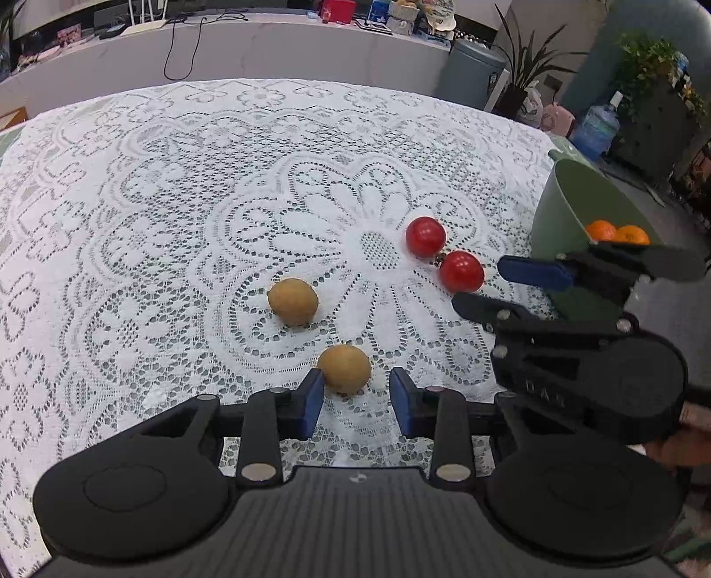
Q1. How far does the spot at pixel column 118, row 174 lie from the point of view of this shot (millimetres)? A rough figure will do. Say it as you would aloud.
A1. Two hundred twenty-nine millimetres.

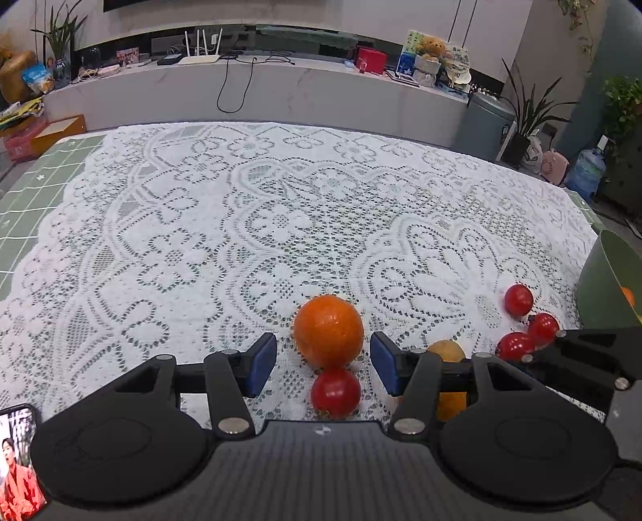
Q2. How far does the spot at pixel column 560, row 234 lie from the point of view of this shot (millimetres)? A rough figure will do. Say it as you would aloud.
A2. Three hundred sixty-six millimetres.

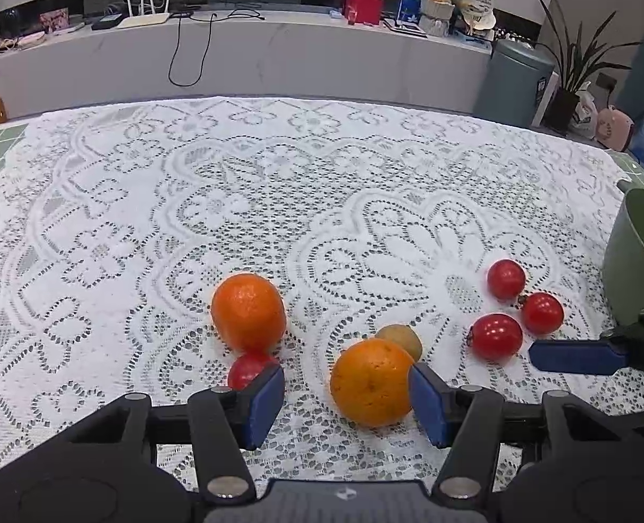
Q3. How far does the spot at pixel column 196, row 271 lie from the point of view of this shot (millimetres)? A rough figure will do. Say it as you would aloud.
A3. Two hundred sixty-two millimetres.

